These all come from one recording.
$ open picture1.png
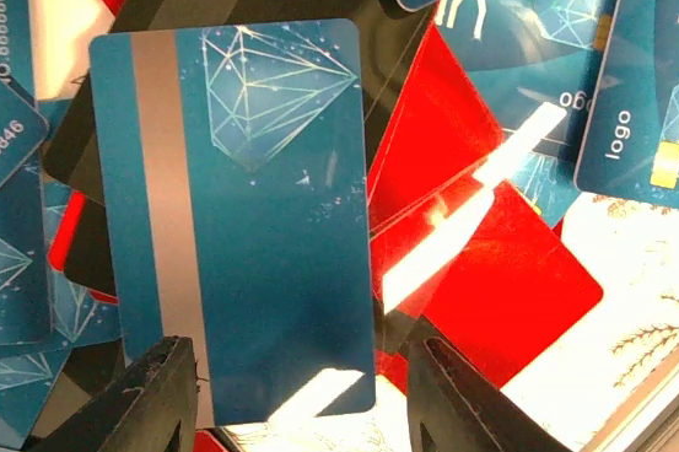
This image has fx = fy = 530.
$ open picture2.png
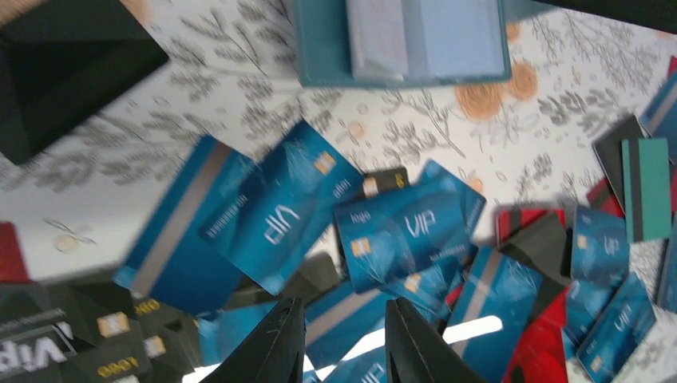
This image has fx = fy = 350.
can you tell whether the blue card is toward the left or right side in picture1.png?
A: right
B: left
B
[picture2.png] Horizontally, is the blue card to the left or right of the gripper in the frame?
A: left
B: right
B
